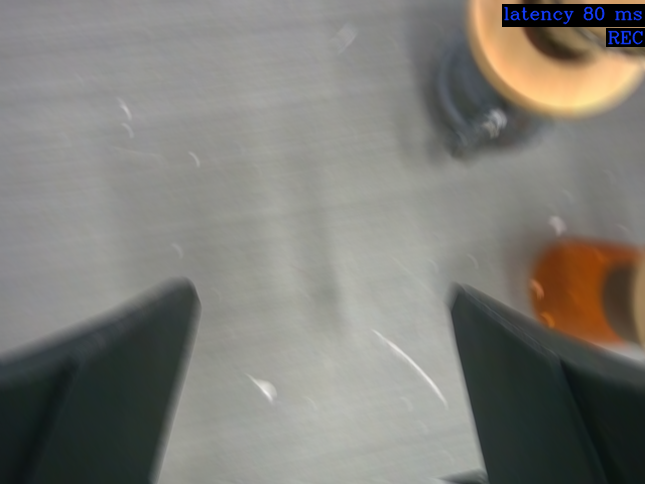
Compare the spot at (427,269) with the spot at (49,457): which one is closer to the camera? The spot at (49,457).
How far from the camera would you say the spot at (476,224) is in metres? 0.363 m.
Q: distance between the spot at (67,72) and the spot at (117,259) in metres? 0.152 m.
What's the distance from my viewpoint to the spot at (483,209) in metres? 0.365 m.
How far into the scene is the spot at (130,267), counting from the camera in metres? 0.334 m.
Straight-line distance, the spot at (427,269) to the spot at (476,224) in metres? 0.057 m.
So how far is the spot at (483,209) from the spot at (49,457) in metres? 0.350 m.
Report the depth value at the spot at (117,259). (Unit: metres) 0.333 m.
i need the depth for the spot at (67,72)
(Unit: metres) 0.339 m.
